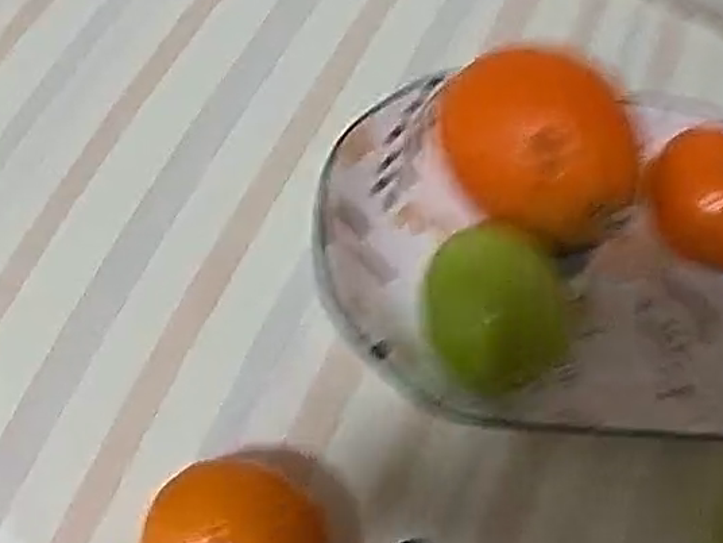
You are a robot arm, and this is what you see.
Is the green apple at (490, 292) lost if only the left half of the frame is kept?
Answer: yes
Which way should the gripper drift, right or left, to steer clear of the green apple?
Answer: left
